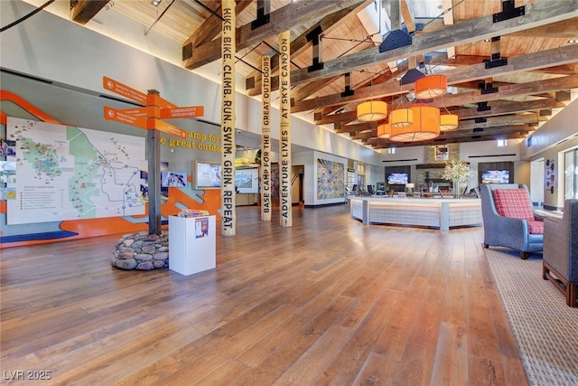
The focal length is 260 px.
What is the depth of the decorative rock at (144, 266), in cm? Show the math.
Opposite edges: (136, 267), (153, 265)
Real span ≈ 22.2 cm
Apparent span = sqrt((153 - 136)^2 + (267 - 265)^2) = 17 px
Distance = focal length * real span / apparent span = 260 * 22.2 / 17 = 339.5 cm
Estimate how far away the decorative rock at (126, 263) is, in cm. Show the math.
Opposite edges: (112, 264), (137, 263)
Real span ≈ 31.9 cm
Apparent span = sqrt((137 - 112)^2 + (264 - 263)^2) = 25 px
Distance = focal length * real span / apparent span = 260 * 31.9 / 25 = 331.8 cm
